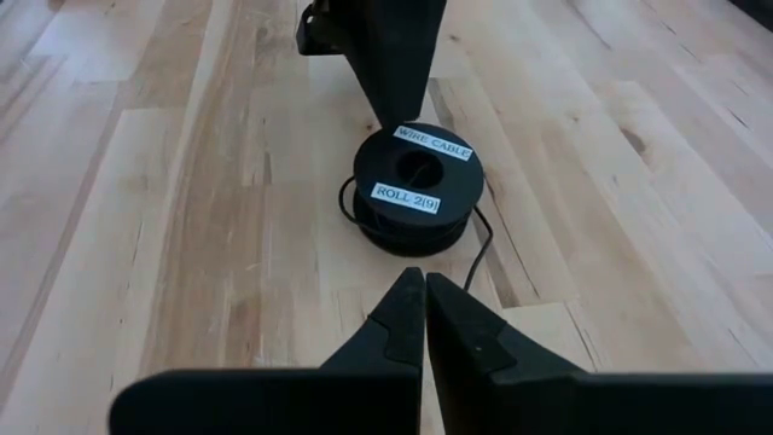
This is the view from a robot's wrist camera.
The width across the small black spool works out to 2.6 inches.
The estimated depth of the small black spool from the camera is 8.0 inches.
